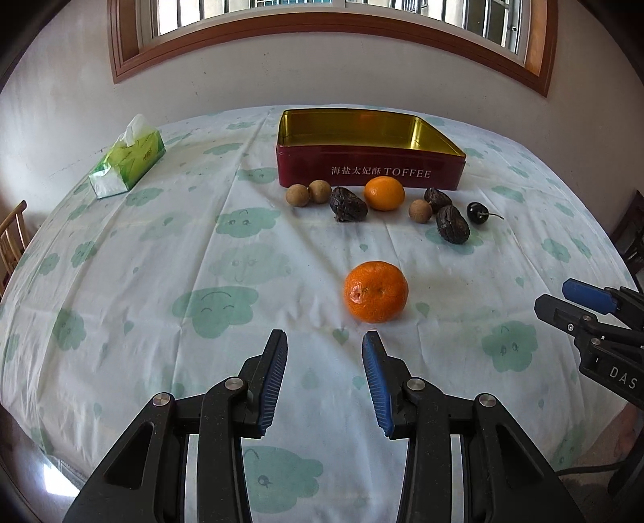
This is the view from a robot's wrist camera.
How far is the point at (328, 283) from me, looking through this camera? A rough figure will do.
around 7 inches
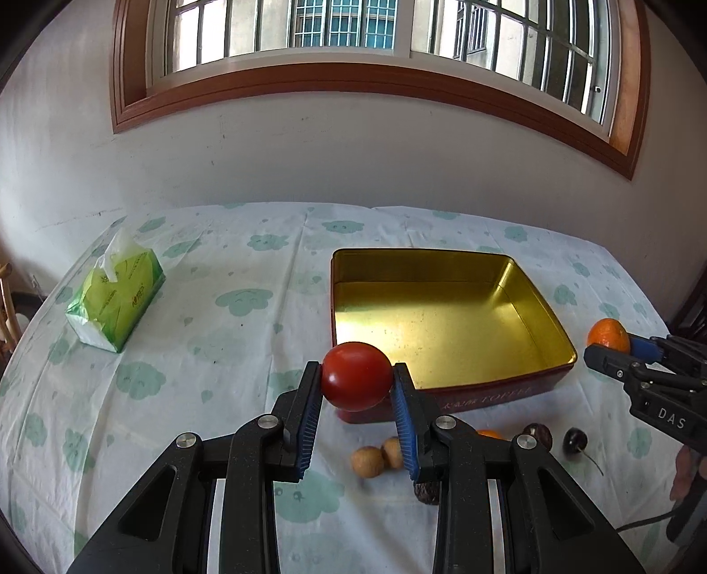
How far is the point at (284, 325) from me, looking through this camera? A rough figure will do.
around 11 inches
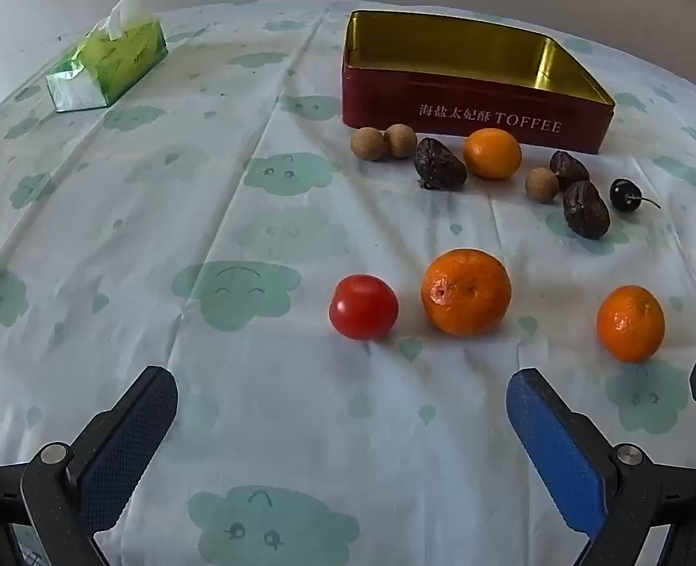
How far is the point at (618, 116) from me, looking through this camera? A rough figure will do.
around 13 inches
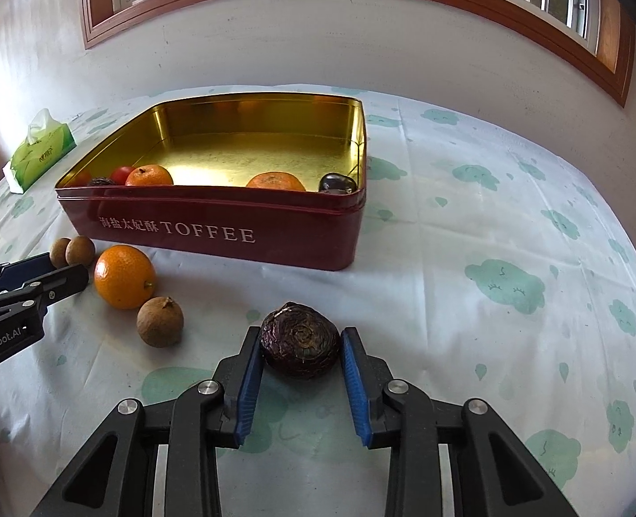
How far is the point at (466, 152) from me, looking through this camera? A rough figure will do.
around 11 inches
